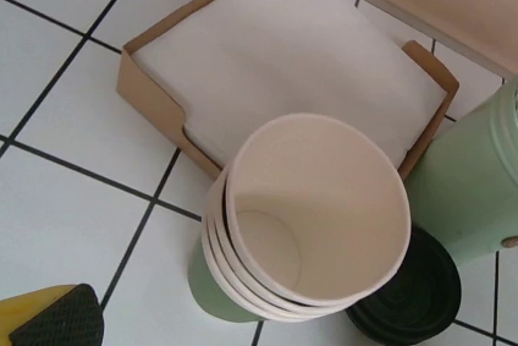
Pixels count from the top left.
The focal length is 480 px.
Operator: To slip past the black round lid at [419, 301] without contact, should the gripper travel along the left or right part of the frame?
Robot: left
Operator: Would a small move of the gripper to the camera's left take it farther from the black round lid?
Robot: yes
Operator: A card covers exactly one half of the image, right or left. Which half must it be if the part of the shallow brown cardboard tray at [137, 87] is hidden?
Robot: left
